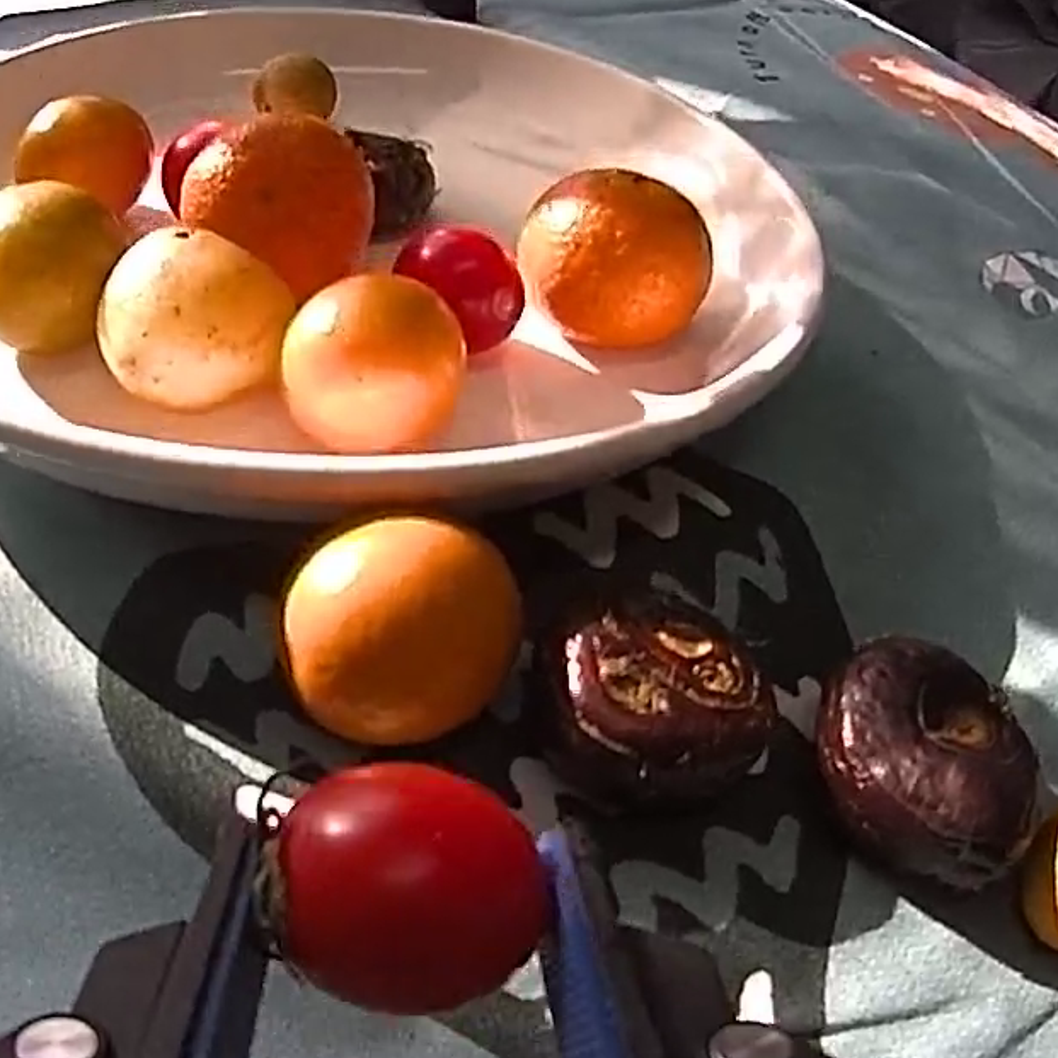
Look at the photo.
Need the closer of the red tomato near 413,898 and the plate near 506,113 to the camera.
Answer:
the red tomato
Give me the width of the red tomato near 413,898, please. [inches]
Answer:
1.1 inches
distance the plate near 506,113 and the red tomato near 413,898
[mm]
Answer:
297 millimetres
